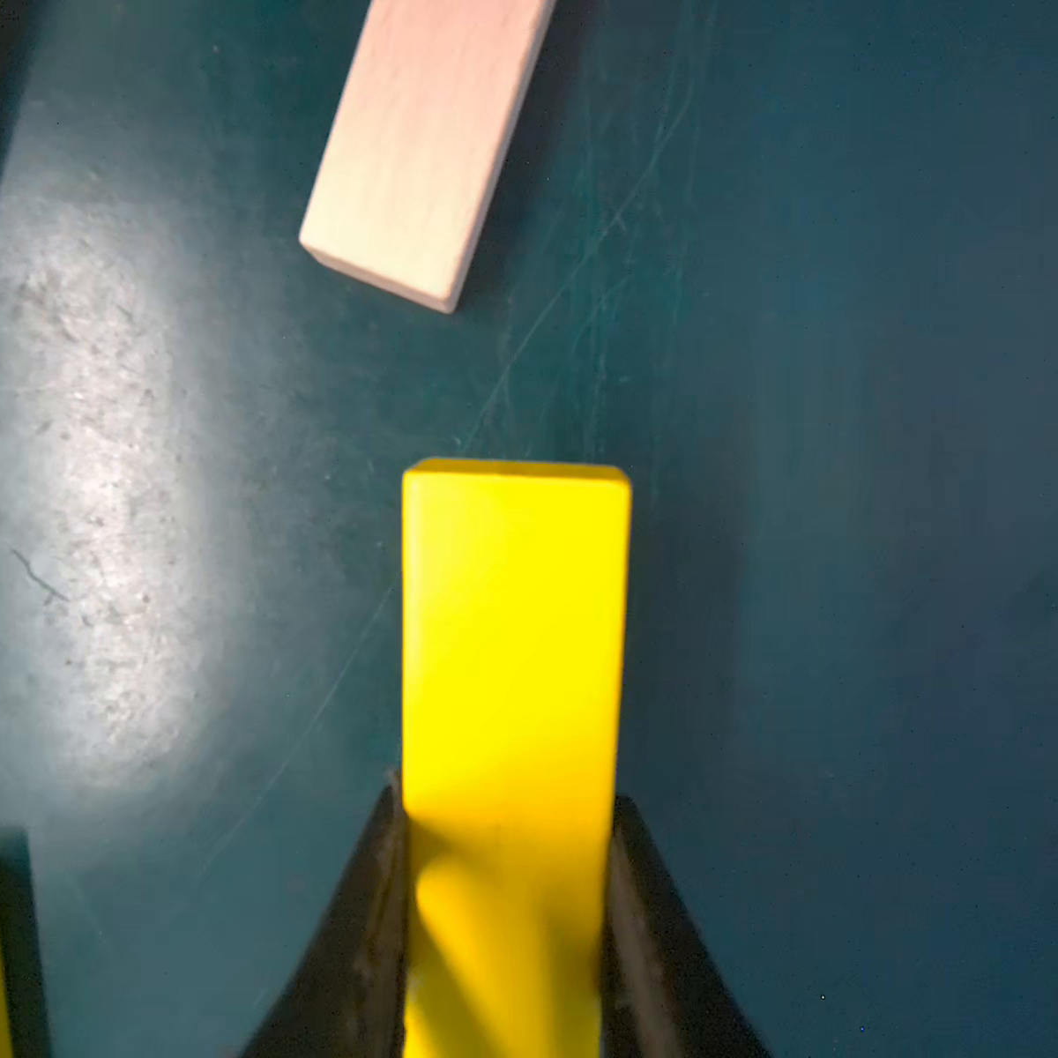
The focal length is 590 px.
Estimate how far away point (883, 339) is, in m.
0.126
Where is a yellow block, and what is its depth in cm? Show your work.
Position in the image: (511, 531)
Opposite edges: (404, 758), (614, 759)
Span in pixels = sqrt((614 - 404)**2 + (759 - 758)**2) = 210 px
True span ~ 2.8 cm
Distance = focal length * true span / span in pixels = 590 * 2.8 / 210 = 7.9 cm
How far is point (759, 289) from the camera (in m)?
0.125
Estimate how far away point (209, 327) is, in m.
0.122
